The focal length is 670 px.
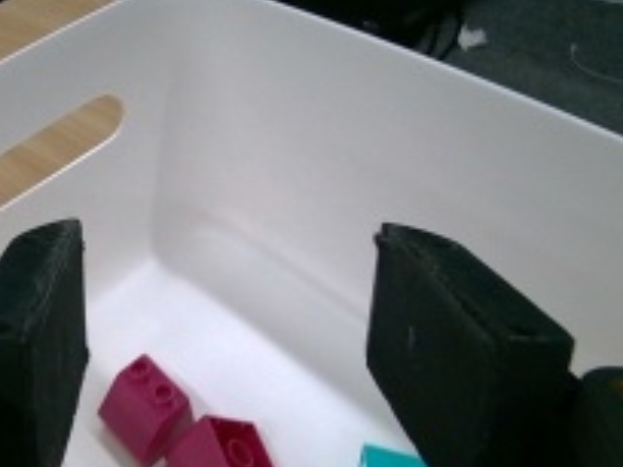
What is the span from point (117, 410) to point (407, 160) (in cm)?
15.7

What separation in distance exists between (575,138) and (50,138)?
34.3 cm

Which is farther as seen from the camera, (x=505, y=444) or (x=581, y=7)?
(x=581, y=7)

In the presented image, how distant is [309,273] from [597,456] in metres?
0.280

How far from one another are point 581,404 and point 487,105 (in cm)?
17.4

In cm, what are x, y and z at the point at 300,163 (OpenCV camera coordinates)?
(-0.6, -3.2, 31.1)

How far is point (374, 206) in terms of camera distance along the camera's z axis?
296 millimetres

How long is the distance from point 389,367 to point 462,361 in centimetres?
1.9

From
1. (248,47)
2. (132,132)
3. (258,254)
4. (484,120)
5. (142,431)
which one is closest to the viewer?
(484,120)

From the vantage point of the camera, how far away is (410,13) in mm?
1640

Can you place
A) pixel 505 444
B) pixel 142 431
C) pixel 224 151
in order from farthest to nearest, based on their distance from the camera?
pixel 224 151 → pixel 142 431 → pixel 505 444

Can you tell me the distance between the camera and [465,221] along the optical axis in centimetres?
26.7

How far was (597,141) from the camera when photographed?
21.8 centimetres

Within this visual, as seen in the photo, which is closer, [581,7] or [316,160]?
[316,160]

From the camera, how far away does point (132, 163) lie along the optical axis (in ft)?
1.058

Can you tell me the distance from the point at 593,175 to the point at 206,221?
20.2 centimetres

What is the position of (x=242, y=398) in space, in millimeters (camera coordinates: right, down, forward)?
(-32, 77, 308)

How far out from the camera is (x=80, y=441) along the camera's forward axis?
0.941ft

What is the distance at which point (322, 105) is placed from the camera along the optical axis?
0.282 metres

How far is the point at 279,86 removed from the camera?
11.48 inches

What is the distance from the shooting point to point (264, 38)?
280 millimetres

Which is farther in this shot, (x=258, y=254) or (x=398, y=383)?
(x=258, y=254)

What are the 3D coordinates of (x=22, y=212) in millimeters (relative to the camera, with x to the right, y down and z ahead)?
(-129, -10, 281)
